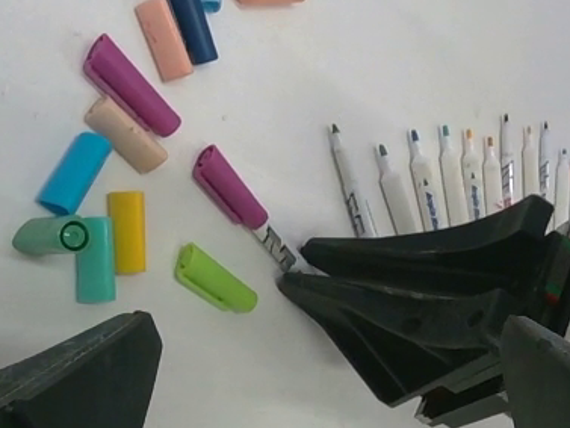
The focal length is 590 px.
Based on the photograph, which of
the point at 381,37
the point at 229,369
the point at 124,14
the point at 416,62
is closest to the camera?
the point at 124,14

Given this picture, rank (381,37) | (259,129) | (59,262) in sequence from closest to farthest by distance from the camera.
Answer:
(59,262), (259,129), (381,37)

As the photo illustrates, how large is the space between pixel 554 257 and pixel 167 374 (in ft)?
0.517

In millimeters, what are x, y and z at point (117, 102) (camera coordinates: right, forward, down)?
(-61, 229, -41)

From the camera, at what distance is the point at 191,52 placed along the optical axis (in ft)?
0.835

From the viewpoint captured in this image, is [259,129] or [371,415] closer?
[259,129]

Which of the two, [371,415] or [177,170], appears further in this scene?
[371,415]

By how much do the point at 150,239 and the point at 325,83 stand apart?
0.136 m

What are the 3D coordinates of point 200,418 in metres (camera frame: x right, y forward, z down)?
(-0.036, 0.250, 0.087)

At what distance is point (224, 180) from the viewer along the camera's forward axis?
255 mm

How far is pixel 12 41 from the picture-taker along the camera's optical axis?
208 mm

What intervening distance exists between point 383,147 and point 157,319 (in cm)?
17.1

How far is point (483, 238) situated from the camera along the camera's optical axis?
0.231 metres

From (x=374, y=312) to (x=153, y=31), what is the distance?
0.465 ft

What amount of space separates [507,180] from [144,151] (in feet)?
1.071

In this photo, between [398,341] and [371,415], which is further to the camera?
[371,415]

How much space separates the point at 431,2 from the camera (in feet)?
1.321

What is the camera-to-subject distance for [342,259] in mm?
278

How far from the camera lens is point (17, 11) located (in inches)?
8.27

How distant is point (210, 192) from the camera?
25.5 cm

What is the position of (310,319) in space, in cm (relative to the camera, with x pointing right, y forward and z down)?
(1.3, 30.0, 5.4)

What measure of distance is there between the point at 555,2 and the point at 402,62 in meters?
0.298

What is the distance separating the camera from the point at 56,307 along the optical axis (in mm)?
211
